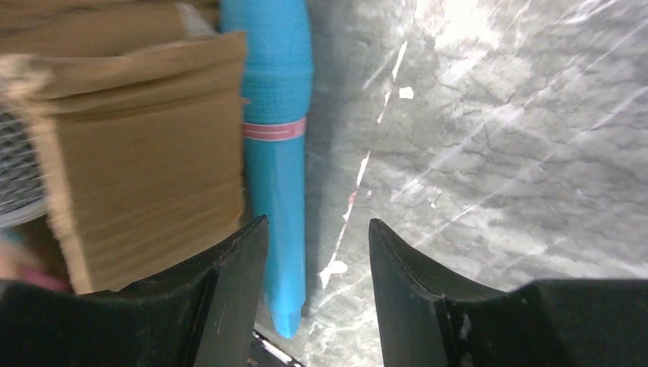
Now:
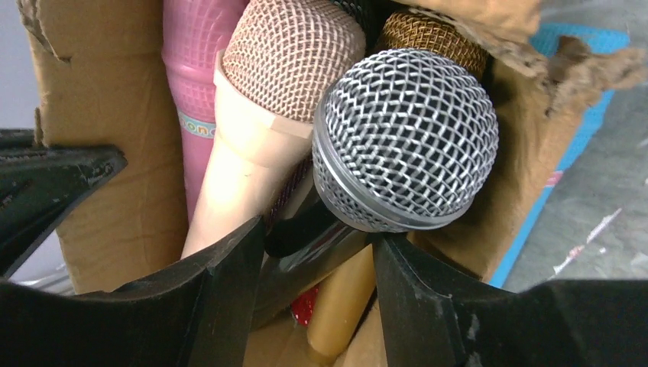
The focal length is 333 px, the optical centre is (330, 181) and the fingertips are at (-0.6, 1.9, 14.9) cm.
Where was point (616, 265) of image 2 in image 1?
[382, 205]
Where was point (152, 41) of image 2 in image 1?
out of view
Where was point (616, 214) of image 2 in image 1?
[368, 157]
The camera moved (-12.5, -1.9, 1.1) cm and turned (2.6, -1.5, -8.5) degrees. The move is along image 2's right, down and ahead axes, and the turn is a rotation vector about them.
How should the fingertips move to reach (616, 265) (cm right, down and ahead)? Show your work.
Same point in image 1: (382, 205)
Lens distortion: small
With the camera's turn undone = (382, 205) rotated by (-2.6, 1.5, 8.5) degrees = (386, 228)
Disparity in x = 386 - 616 = -230 px
Pixels from centre = 386 - 330 = 56 px
Depth = (focal length · move right - pixels from centre · move ahead) / disparity = (333 · (-12.5) - 56 · 1.1) / (-230) = (-4162.5 - 61.6) / (-230) = -4224.1 / (-230) = 18.4 cm
Right of the camera ≈ 16.1 cm
Down from the camera ≈ 4.7 cm
Offset = (right, down, depth) - fingertips = (16.1, 4.7, 18.4) - (-0.6, 1.9, 14.9) = (16.7, 2.8, 3.5) cm
If I closed now, would that point be between the fingertips? no
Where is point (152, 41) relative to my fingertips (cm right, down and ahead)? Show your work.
Same point in image 1: out of view, so can't triangulate
Depth by eye ≈ 14.6 cm
Right of the camera = (x - centre x) · depth / focal length = (152 - 330) · 14.6 / 333 = -7.8 cm
Down from the camera = (y - centre y) · depth / focal length = (41 - 181) · 14.6 / 333 = -6.1 cm
Offset = (right, down, depth) - fingertips = (-7.8, -6.1, 14.6) - (-0.6, 1.9, 14.9) = (-7.2, -8.0, -0.3) cm
If I closed now, would that point be between the fingertips? no
